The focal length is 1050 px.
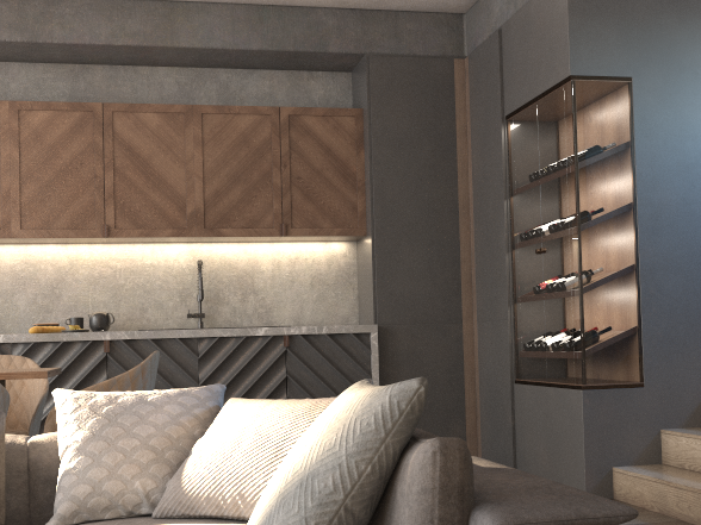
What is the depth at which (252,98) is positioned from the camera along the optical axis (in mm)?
7355

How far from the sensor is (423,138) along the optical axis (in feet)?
23.1

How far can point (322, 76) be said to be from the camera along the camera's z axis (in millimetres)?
7466

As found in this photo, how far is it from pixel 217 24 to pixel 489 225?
2172 mm

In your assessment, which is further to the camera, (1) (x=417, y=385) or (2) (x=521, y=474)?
(2) (x=521, y=474)

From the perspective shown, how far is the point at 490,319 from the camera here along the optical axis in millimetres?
6665

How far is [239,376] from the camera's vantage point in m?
6.62

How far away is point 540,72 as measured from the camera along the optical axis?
585 cm

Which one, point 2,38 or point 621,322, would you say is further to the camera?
point 2,38

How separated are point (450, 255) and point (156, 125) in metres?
2.09

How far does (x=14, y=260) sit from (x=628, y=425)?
13.3 feet

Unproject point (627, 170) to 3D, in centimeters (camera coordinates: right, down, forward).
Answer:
(145, -48, 548)

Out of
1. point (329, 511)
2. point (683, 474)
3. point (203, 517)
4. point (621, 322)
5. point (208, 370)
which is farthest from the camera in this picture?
point (208, 370)

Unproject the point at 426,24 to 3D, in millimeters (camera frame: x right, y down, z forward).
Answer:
(512, -1603, 7132)

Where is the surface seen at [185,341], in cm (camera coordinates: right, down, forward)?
(-102, 49, 657)

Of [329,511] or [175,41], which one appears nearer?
[329,511]

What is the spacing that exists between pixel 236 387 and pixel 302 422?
12.5ft

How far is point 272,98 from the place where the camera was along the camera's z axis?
738cm

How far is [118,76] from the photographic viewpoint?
23.6 ft

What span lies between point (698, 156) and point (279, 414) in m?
3.49

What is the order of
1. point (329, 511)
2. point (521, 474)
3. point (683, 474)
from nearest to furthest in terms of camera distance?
point (329, 511) → point (521, 474) → point (683, 474)

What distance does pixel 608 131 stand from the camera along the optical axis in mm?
5471

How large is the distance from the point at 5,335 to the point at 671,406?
3.86m
